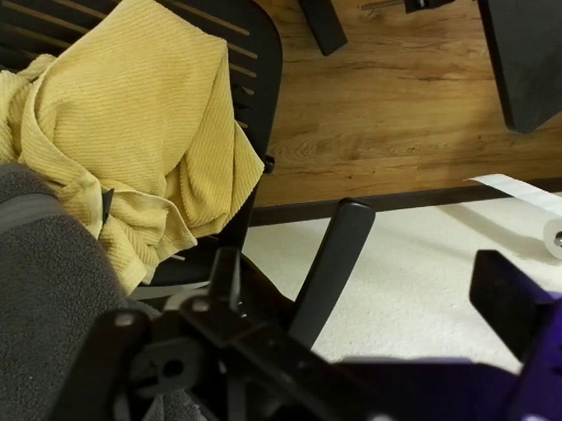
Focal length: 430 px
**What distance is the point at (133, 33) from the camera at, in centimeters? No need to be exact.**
54

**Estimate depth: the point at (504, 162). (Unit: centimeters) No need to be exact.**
167

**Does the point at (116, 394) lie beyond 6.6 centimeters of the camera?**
yes

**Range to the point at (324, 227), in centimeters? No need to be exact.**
120

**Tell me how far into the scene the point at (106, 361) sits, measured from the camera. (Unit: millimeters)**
92

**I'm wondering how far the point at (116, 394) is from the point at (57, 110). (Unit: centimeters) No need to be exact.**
50

